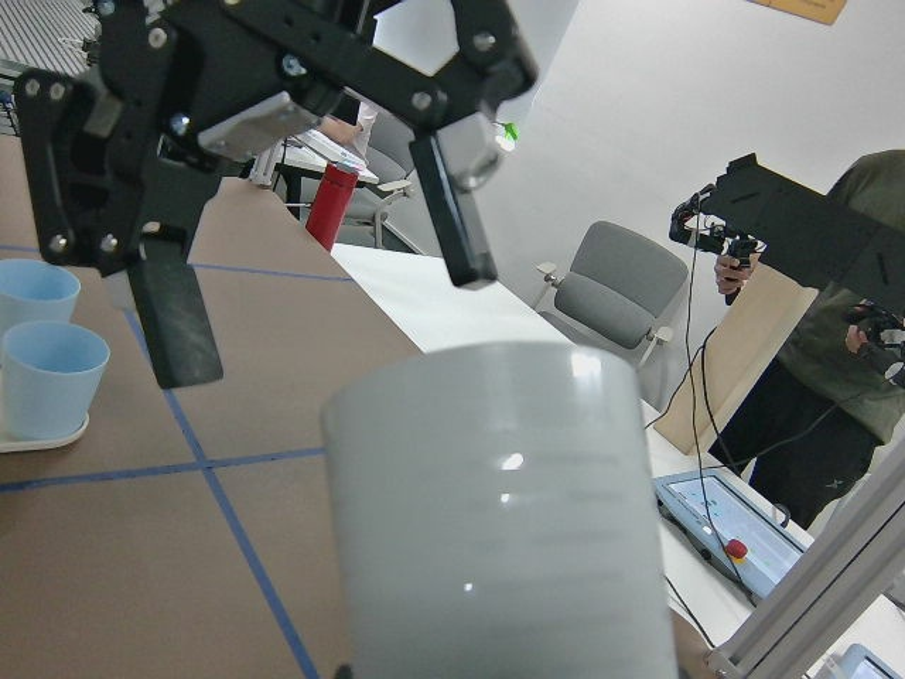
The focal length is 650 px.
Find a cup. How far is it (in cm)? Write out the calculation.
Position in the image: (54, 361)
Edge pixels: (55, 321), (55, 437)
Span in the image = 437 - 321 = 116 px
Actual span ≈ 9.8 cm
Distance from the camera = focal length · actual span / span in the image = 650 · 9.8 / 116 = 54.9 cm
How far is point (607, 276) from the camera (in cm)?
276.3
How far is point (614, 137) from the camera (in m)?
2.95
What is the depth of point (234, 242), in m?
1.06
